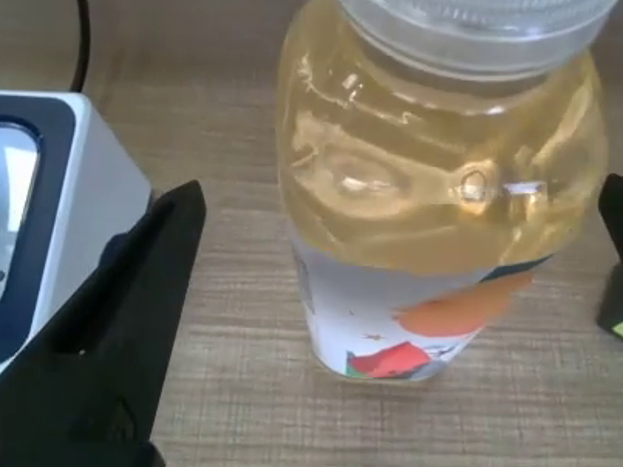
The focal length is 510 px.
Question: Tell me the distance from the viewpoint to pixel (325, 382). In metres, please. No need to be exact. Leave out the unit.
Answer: 0.22

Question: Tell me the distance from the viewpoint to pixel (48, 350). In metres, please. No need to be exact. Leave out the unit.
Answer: 0.08

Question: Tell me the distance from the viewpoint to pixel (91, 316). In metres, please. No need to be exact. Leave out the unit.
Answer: 0.09

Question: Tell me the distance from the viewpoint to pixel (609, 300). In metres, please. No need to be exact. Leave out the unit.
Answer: 0.22

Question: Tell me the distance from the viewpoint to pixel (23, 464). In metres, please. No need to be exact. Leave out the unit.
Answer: 0.07

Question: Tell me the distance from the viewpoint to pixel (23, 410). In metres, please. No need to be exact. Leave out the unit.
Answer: 0.07

